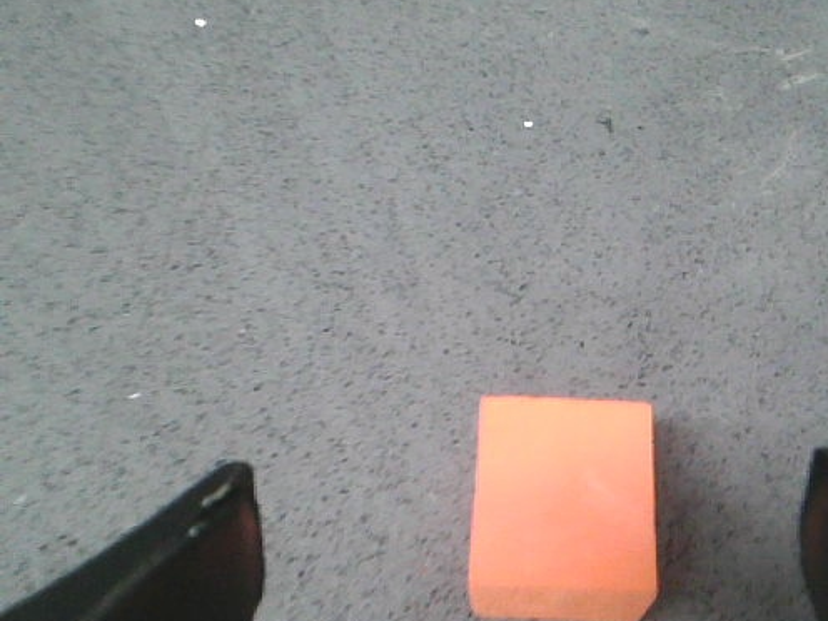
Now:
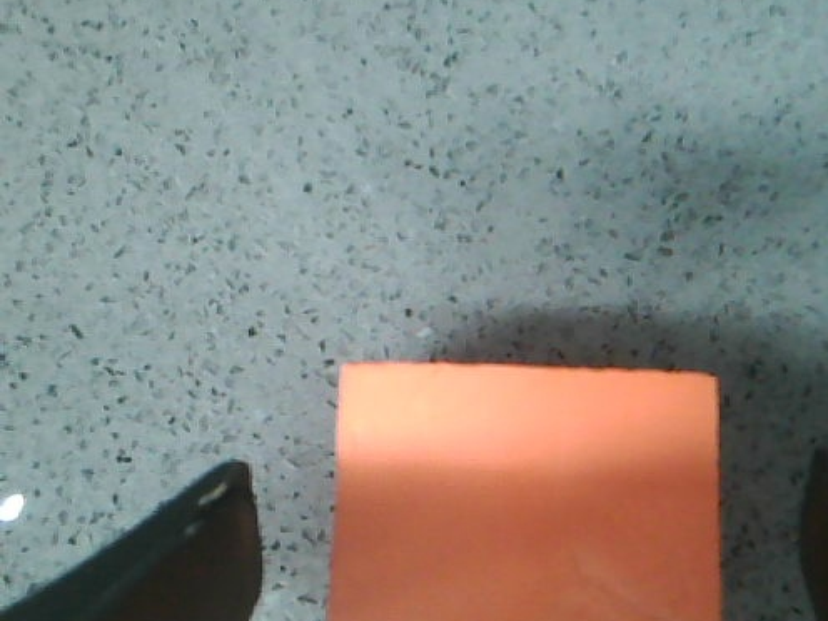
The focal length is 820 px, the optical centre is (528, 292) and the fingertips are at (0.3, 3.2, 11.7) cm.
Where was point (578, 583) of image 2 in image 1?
[587, 492]
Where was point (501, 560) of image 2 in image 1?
[552, 482]
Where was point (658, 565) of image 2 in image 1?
[624, 484]
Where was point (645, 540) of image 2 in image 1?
[618, 473]
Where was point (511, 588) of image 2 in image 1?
[557, 494]
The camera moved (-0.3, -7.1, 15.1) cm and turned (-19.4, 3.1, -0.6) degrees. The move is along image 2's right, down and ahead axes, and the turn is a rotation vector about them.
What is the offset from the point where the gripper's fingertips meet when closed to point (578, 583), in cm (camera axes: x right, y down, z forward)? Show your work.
Match in image 1: (587, 492)
Lens distortion: small
With the camera's turn undone = (587, 492) rotated by (19.4, -3.1, 0.6) degrees = (541, 210)
Parallax in y = 210 - 583 = -373 px
Pixels from centre = 210 - 292 = -82 px
Depth = (focal length * move down - pixels from centre * move ahead) / parallax = (820 * (-7.1) - (-82) * 15.1) / (-373) = (-5822 - (-1238.2)) / (-373) = -4583.8 / (-373) = 12.3 cm
Right of the camera = (x - centre x) * depth / focal length = (578 - 528) * 12.3 / 820 = 0.8 cm
Down from the camera = (y - centre y) * depth / focal length = (583 - 292) * 12.3 / 820 = 4.4 cm
Offset = (right, down, depth) - fingertips = (0.8, 4.4, 12.3) - (0.3, 3.2, 11.7) = (0.5, 1.2, 0.6) cm
Between the fingers? maybe
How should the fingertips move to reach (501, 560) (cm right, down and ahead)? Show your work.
Match in image 1: (552, 482)
Lens distortion: small
With the camera's turn undone = (552, 482) rotated by (19.4, -3.1, 0.6) degrees = (507, 201)
Parallax in y = 201 - 560 = -359 px
Pixels from centre = 201 - 292 = -91 px
Depth = (focal length * move down - pixels from centre * move ahead) / parallax = (820 * (-7.1) - (-91) * 15.1) / (-359) = (-5822 - (-1374.1)) / (-359) = -4447.9 / (-359) = 12.4 cm
Right of the camera = (x - centre x) * depth / focal length = (501 - 528) * 12.4 / 820 = -0.4 cm
Down from the camera = (y - centre y) * depth / focal length = (560 - 292) * 12.4 / 820 = 4.1 cm
Offset = (right, down, depth) - fingertips = (-0.4, 4.1, 12.4) - (0.3, 3.2, 11.7) = (-0.7, 0.9, 0.7) cm
Between the fingers? maybe
